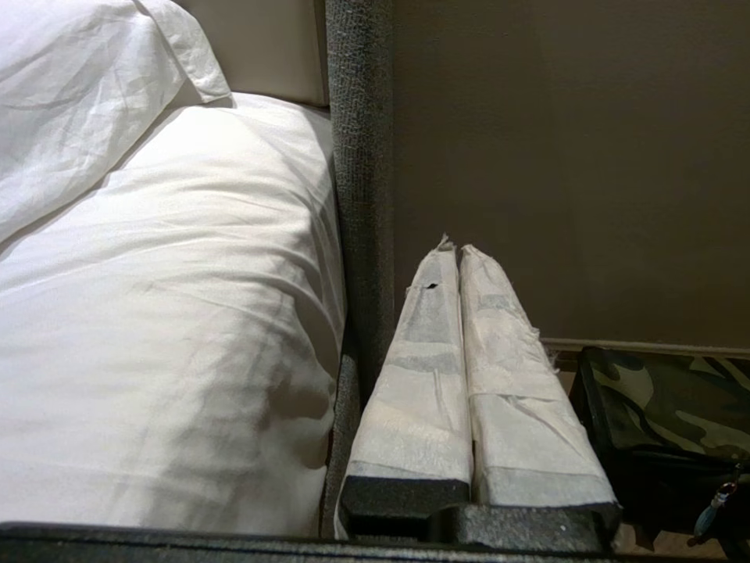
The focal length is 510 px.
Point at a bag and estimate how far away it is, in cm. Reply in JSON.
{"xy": [708, 439], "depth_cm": 71.2}
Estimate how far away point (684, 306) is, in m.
0.929
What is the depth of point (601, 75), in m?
0.689
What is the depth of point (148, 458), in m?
0.227
